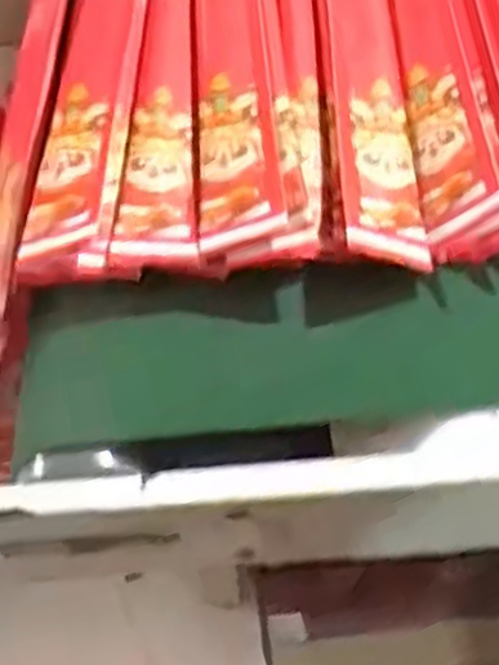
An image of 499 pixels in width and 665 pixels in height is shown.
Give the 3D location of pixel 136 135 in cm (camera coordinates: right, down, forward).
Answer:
(-4.1, -7.1, 31.8)

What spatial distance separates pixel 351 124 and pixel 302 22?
6.7 centimetres

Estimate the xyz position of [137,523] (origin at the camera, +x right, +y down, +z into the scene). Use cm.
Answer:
(-3.2, 5.5, 25.8)

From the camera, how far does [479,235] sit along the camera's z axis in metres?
0.284

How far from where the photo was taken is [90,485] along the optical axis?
0.836 ft

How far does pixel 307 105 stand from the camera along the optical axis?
0.321 metres

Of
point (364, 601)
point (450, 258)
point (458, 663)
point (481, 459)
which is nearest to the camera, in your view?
point (481, 459)

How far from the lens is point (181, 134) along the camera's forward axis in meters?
0.316

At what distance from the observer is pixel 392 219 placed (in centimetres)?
28.7

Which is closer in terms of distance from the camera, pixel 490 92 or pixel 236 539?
pixel 236 539

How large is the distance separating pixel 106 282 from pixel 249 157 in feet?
0.210

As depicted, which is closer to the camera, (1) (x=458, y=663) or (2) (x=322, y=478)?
(2) (x=322, y=478)

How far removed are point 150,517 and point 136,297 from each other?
0.073 m

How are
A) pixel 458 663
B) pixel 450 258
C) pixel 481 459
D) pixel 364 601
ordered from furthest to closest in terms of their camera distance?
pixel 458 663 > pixel 364 601 > pixel 450 258 > pixel 481 459

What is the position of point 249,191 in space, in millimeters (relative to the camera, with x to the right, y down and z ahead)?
(0, -46, 288)

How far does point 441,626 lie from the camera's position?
51.8cm

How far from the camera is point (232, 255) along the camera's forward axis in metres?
0.283

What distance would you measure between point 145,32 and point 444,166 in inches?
5.07

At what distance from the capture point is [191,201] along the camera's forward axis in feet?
0.967

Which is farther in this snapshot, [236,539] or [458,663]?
[458,663]

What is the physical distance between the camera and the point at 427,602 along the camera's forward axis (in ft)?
1.600

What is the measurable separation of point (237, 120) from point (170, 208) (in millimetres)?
42

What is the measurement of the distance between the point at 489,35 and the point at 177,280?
15.1 centimetres
